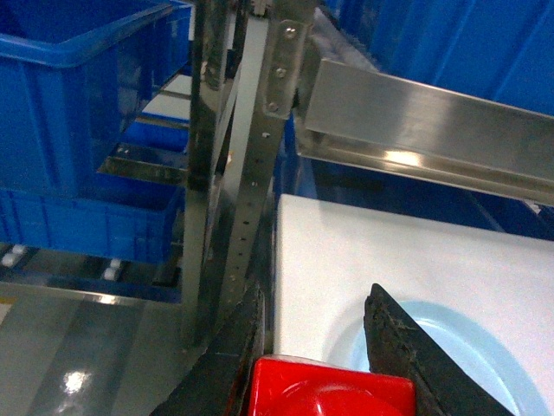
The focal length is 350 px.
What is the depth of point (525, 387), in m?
0.322
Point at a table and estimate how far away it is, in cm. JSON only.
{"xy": [363, 243], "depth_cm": 42.3}
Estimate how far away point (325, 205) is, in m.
0.455
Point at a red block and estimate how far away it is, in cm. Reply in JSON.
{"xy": [329, 394], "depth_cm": 6.5}
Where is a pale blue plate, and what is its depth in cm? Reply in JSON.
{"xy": [467, 347], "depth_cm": 34.7}
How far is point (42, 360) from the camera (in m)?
0.903
